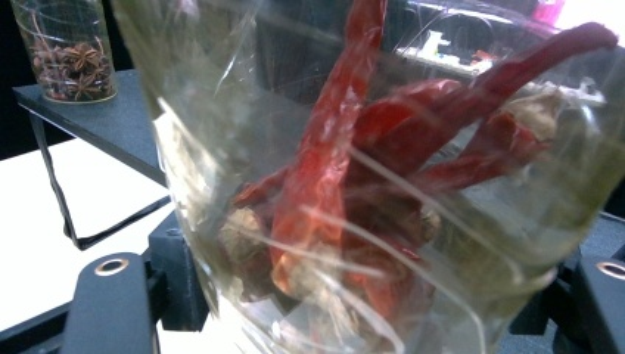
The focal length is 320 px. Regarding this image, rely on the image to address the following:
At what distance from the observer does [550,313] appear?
70 mm

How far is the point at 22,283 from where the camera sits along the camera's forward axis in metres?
0.375

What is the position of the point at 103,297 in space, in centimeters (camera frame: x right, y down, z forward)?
(-3.6, 2.1, 5.6)

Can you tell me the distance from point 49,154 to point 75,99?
0.282 ft

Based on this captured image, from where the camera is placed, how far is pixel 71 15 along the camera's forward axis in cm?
27.4

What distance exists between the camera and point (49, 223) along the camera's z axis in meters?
0.455

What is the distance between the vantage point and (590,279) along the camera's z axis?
0.198 ft

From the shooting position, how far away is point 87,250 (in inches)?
16.80

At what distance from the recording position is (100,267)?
63 mm

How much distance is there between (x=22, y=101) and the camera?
31.1 cm

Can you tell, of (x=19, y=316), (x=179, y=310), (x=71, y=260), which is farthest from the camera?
(x=71, y=260)

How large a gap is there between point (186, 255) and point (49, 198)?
0.575m

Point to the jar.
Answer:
(354,183)

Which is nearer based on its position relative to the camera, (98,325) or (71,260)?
(98,325)

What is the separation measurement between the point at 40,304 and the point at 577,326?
47.7cm

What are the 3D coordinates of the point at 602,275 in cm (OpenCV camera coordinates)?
(5.6, 1.9, 6.2)

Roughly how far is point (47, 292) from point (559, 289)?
0.484 m

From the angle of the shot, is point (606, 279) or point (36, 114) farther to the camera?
point (36, 114)
